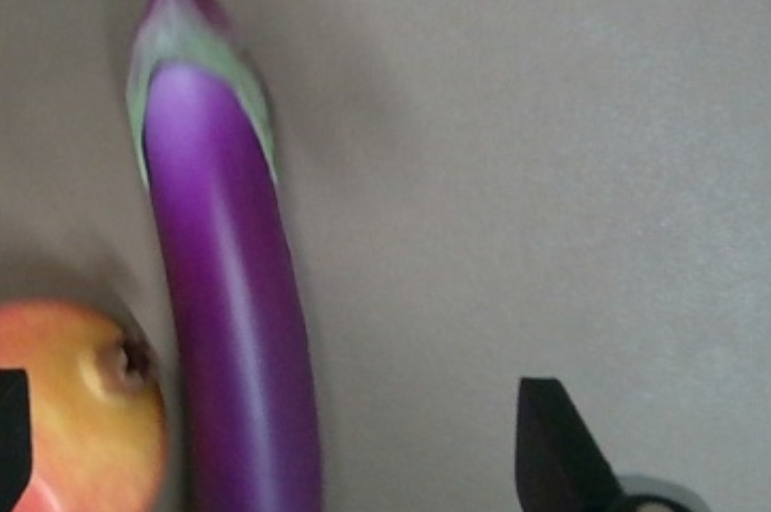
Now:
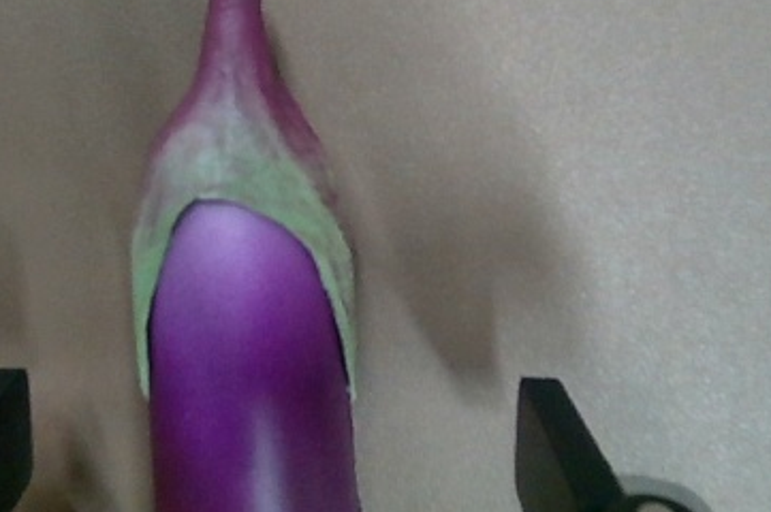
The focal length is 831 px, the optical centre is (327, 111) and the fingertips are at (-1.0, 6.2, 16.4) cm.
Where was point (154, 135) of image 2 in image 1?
[131, 28]
